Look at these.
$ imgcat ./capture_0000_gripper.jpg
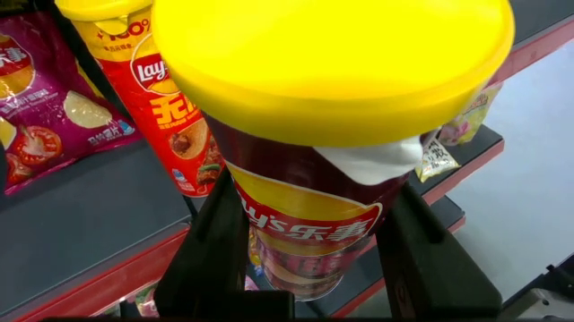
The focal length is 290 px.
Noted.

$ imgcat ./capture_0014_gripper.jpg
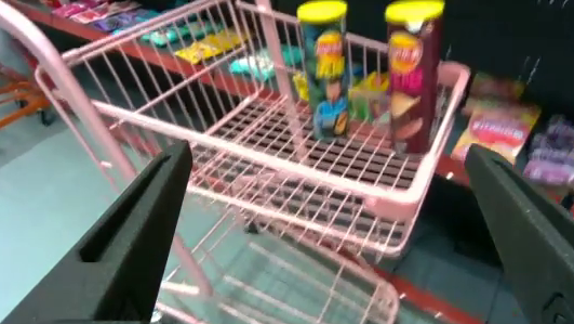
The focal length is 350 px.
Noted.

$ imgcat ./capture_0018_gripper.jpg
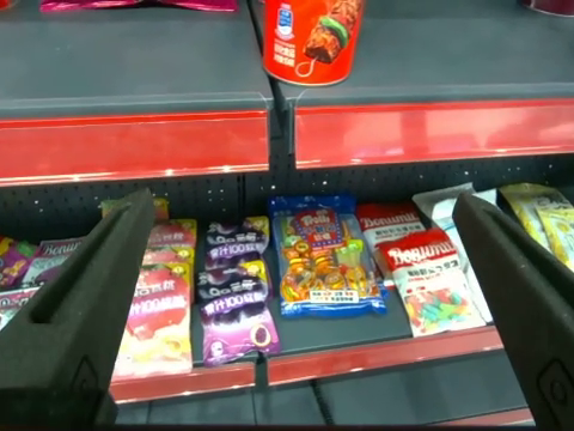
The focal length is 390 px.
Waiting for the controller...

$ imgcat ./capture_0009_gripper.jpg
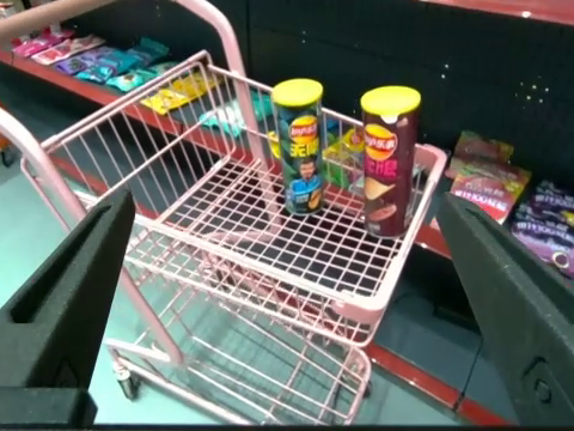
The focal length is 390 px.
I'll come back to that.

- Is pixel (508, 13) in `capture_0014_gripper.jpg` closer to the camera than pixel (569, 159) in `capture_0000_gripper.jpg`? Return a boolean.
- True
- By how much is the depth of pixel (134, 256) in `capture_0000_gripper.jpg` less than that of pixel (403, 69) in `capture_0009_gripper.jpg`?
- 24.5 inches
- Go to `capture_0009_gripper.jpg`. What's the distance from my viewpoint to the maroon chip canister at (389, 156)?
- 19.8 inches
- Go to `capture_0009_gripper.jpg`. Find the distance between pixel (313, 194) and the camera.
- 24.6 inches
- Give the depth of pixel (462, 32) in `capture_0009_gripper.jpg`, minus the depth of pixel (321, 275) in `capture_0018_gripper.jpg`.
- 7.3 inches
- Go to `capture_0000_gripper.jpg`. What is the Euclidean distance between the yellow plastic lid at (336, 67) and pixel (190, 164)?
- 10.1 inches
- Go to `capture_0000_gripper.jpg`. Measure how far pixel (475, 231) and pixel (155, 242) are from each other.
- 54.6 inches
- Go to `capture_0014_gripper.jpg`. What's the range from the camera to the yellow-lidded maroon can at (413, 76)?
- 17.6 inches
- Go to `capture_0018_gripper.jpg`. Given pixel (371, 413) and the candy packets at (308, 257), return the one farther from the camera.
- Pixel (371, 413)
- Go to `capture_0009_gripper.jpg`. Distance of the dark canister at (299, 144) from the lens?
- 22.2 inches
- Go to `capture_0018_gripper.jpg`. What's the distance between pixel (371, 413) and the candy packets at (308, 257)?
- 19.8 inches
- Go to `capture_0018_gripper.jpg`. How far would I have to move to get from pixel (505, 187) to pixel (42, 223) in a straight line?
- 35.9 inches
